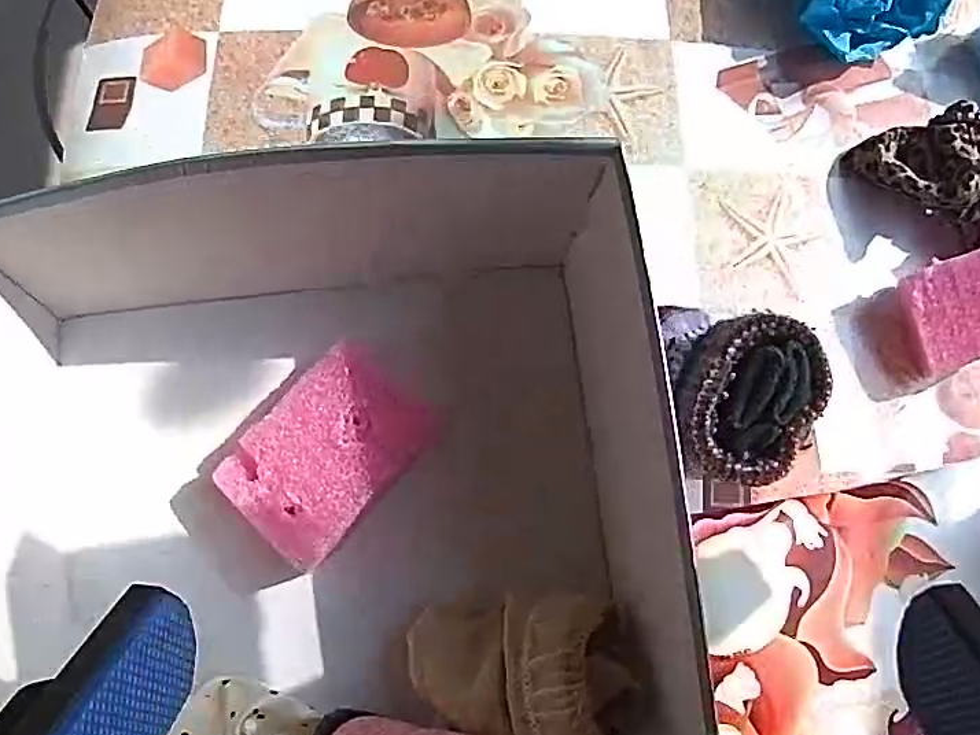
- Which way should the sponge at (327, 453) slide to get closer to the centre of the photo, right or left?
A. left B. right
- B
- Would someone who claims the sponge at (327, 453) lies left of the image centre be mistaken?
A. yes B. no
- B
